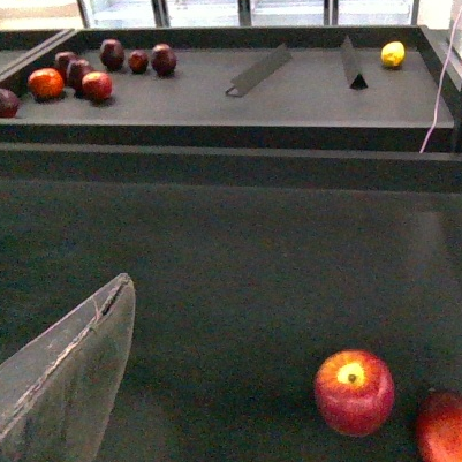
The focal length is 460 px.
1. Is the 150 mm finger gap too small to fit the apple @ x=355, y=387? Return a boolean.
false
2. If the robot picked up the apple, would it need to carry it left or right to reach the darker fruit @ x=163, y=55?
left
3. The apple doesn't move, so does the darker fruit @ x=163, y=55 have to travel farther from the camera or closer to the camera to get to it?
closer
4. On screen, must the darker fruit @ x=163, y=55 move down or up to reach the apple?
down
